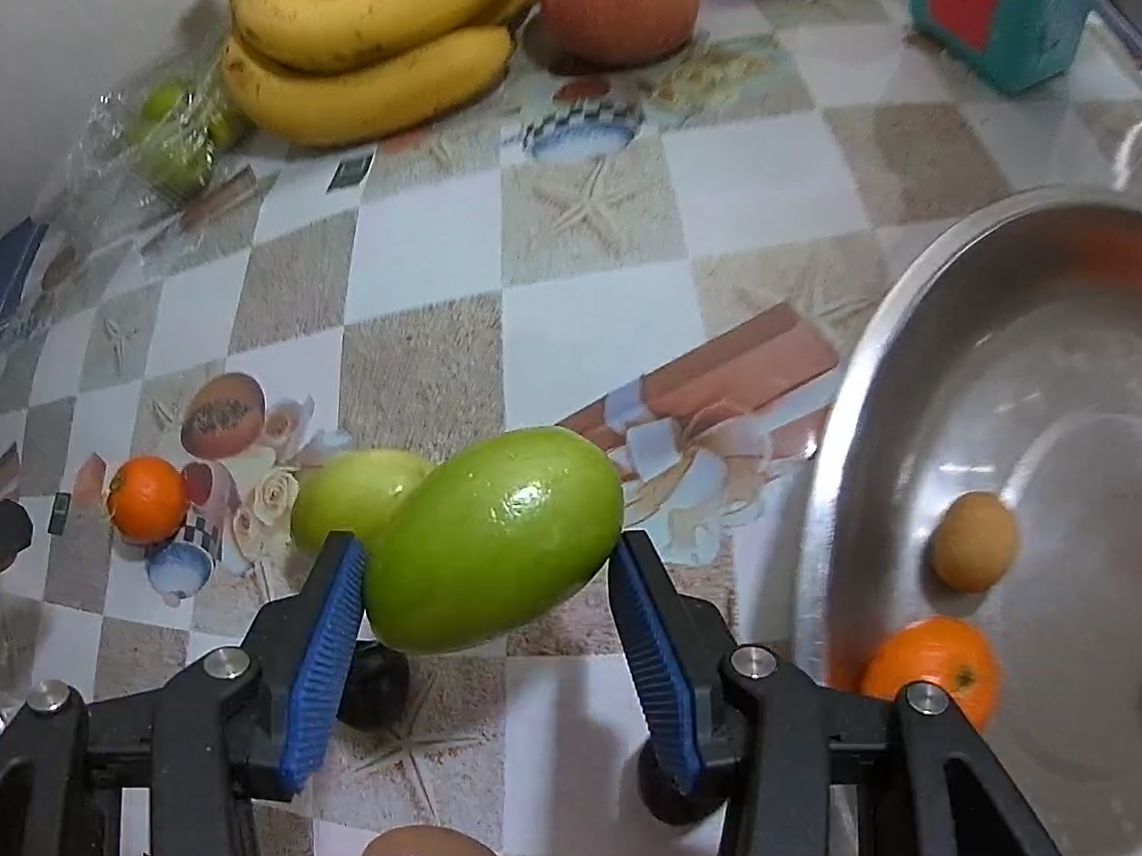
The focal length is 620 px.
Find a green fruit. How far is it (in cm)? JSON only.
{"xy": [514, 520], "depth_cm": 10.6}
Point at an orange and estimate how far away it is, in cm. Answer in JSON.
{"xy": [146, 502], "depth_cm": 21.9}
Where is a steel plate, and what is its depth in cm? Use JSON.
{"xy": [972, 384], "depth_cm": 13.9}
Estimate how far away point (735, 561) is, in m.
0.154
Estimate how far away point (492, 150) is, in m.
0.252
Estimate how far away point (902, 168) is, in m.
0.176
